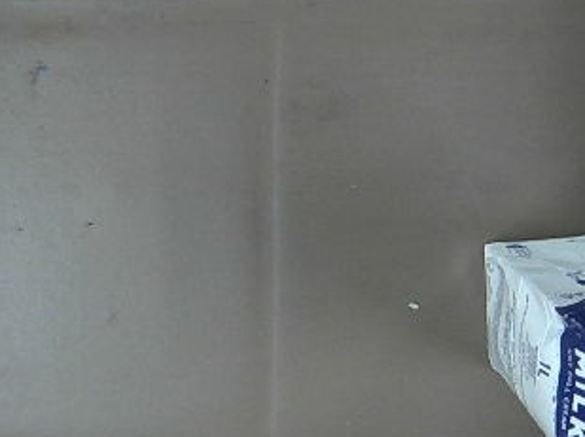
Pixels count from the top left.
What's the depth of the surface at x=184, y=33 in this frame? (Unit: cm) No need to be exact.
44
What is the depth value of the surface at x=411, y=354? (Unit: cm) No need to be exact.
48
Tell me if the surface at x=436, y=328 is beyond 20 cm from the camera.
Yes.
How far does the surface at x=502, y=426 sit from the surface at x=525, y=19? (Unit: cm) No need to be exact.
22
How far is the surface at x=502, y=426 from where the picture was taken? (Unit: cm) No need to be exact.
50
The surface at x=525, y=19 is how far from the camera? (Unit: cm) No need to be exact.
45
